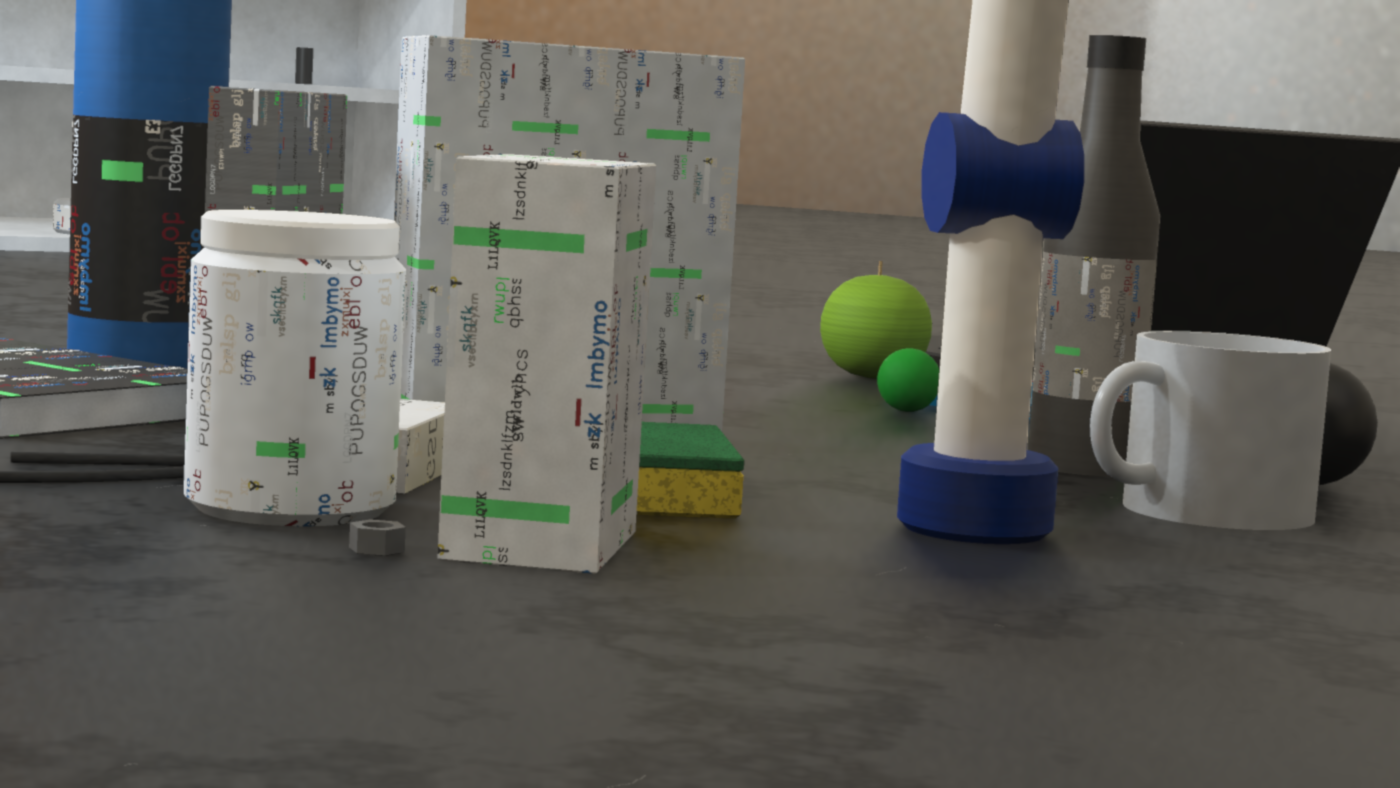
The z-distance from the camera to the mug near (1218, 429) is 104.5 cm.
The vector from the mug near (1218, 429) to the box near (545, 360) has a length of 35.9 cm.
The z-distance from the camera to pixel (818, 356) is 171.1 cm.
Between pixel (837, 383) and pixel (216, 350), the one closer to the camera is pixel (216, 350).
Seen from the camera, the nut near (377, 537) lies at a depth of 86.7 cm.
